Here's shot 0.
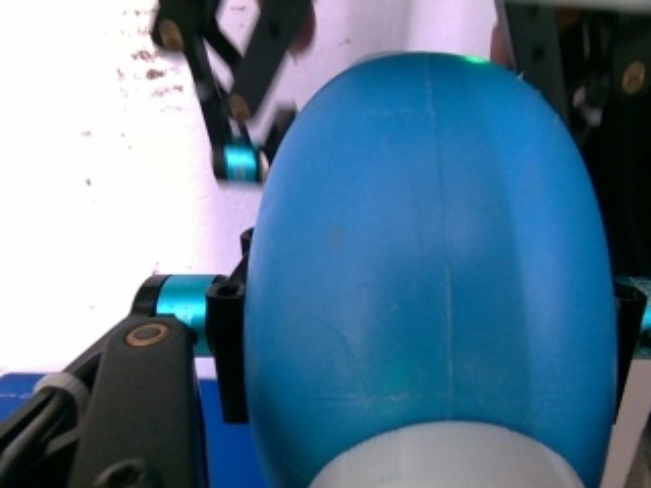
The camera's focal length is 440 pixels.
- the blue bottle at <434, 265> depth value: 6.3 centimetres
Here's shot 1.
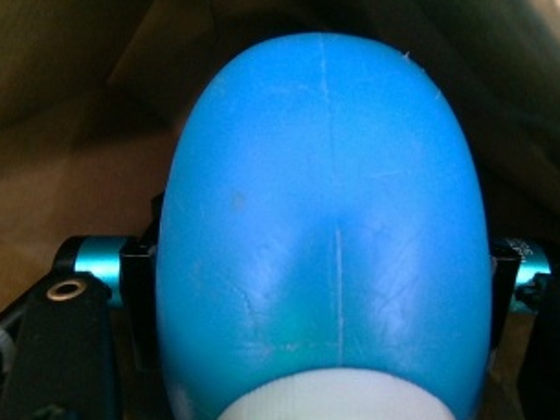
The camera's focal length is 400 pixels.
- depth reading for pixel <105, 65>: 17.3 centimetres
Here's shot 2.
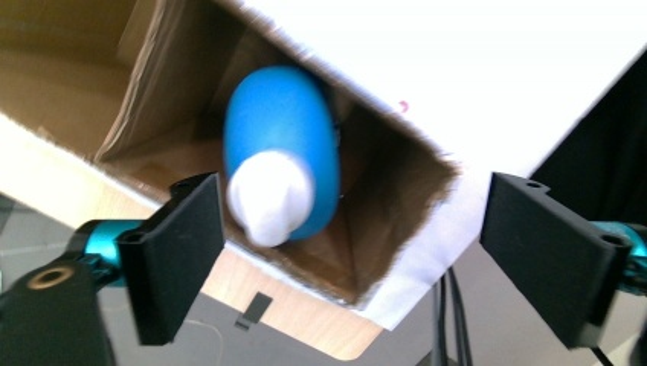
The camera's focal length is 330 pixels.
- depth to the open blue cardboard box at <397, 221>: 19.1 centimetres
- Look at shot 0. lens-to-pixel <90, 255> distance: 32.4 centimetres
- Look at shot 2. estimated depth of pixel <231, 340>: 128.9 centimetres
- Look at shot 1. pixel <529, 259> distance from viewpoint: 9.0 centimetres
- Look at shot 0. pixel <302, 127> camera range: 7.8 centimetres
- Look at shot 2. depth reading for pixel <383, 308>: 38.6 centimetres
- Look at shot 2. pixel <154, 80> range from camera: 16.3 centimetres
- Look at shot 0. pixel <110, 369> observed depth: 6.9 centimetres
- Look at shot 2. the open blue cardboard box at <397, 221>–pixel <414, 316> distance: 111.4 centimetres
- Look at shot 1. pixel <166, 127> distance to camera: 20.9 centimetres
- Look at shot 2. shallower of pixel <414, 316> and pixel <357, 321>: Pixel <357, 321>
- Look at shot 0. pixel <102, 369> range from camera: 6.9 centimetres
